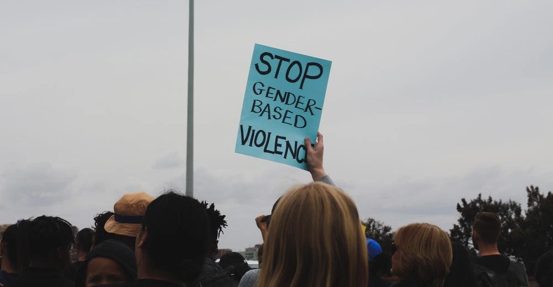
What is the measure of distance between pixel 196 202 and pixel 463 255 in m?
2.06

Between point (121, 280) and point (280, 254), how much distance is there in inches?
65.3

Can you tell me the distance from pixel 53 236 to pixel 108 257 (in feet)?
2.41

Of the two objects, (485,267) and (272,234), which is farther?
(485,267)

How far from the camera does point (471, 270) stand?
4191mm

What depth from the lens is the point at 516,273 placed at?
5.80 metres

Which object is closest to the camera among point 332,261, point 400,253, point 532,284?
point 332,261

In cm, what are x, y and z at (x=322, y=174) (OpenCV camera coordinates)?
(31, 21, 446)

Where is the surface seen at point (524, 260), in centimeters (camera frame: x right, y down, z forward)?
(1723, 810, 4619)

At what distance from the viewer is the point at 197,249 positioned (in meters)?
2.70

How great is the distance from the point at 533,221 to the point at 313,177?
47.7m

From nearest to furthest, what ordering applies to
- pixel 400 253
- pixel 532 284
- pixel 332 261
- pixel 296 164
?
pixel 332 261, pixel 400 253, pixel 296 164, pixel 532 284

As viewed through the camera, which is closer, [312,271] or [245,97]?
[312,271]

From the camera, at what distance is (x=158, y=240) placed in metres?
2.64

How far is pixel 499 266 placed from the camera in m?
5.79

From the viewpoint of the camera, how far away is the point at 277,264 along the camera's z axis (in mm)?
2102

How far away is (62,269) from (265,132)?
170 cm

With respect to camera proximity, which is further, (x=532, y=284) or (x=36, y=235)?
(x=532, y=284)

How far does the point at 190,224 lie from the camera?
2.70 m

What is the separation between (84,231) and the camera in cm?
656

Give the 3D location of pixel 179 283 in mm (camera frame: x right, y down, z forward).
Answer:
(-385, 557, 2639)

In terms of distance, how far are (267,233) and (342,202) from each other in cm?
27

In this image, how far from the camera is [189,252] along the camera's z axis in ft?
8.76
